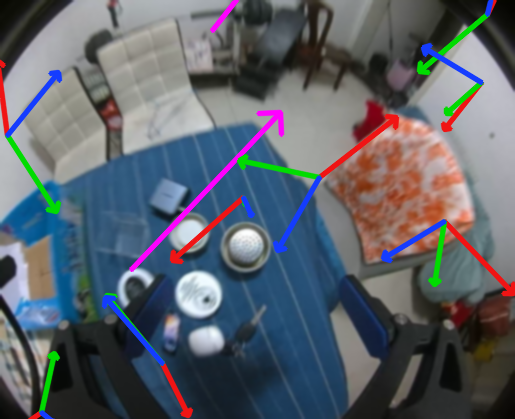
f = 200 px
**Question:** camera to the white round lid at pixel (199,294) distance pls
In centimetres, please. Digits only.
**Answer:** 26.4

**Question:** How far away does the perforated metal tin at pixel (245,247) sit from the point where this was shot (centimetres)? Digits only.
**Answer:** 28.2

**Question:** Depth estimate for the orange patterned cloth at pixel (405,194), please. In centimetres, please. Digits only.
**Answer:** 41.4

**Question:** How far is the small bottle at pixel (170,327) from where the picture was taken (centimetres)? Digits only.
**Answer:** 26.5

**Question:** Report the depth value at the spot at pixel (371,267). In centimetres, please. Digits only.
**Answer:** 55.7

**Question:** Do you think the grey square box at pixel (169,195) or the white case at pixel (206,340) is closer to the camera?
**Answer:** white case

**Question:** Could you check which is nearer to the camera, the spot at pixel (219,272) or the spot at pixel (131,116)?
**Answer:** spot at pixel (219,272)

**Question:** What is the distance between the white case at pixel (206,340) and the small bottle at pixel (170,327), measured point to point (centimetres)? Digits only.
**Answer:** 6.3

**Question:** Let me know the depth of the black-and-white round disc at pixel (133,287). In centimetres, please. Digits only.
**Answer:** 26.6

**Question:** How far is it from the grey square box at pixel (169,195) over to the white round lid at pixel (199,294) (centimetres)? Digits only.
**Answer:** 16.8

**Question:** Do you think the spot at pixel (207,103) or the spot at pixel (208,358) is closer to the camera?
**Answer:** spot at pixel (208,358)

